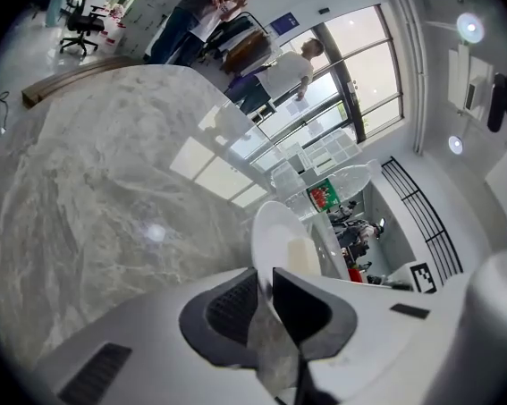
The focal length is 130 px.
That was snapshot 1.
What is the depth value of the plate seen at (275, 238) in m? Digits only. 0.15
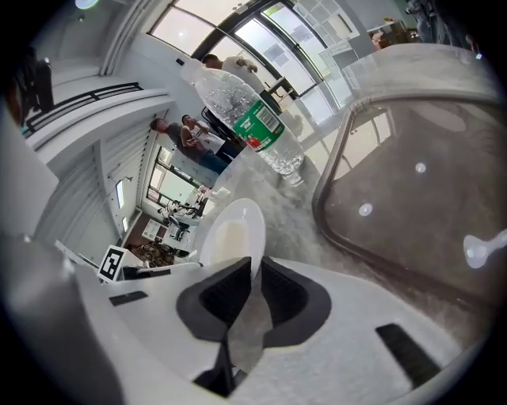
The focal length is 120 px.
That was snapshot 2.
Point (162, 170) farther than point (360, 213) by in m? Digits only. 3.44
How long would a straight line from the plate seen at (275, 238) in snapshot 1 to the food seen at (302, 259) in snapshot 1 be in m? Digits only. 0.05
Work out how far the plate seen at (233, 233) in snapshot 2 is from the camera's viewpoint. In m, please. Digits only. 0.15
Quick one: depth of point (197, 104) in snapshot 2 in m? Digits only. 2.25
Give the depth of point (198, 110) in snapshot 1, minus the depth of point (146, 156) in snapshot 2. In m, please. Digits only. -2.72
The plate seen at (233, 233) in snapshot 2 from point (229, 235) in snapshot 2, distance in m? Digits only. 0.01
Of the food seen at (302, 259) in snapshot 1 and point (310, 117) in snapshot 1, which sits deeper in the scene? point (310, 117) in snapshot 1
